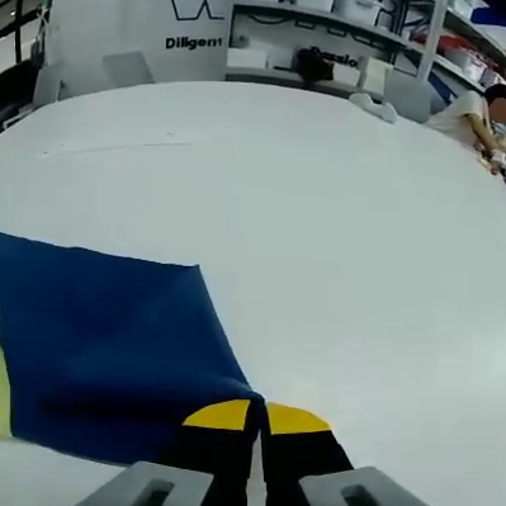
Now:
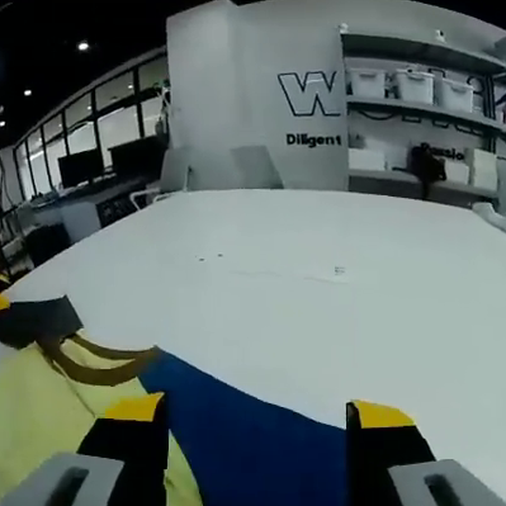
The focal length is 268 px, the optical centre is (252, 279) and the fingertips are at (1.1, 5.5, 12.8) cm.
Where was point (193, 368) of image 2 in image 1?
[22, 239]
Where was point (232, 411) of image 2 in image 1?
[61, 268]
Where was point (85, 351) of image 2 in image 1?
out of view
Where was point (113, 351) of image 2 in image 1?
out of view
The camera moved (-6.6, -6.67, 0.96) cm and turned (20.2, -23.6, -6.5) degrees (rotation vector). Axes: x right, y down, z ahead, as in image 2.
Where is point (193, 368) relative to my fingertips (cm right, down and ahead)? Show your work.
In image 1: (22, 239)
Lens distortion: too large to triangulate
Estimated depth: about 24.4 cm
Right of the camera: about -5.6 cm
Down from the camera: about 8.6 cm
From the fingertips = (right, down, depth) - fingertips = (-5.6, 8.6, 24.4) - (1.1, 5.5, 12.8) = (-6.7, 3.1, 11.6) cm
Is that point where the fingertips would close? no
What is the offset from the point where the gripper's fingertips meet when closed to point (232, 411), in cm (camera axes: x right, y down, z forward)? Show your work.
In image 1: (61, 268)
Lens distortion: too large to triangulate
Estimated depth: about 19.8 cm
Right of the camera: about -1.6 cm
Down from the camera: about 10.7 cm
From the fingertips = (right, down, depth) - fingertips = (-1.6, 10.7, 19.8) - (1.1, 5.5, 12.8) = (-2.7, 5.2, 7.0) cm
Is that point where the fingertips would close? no
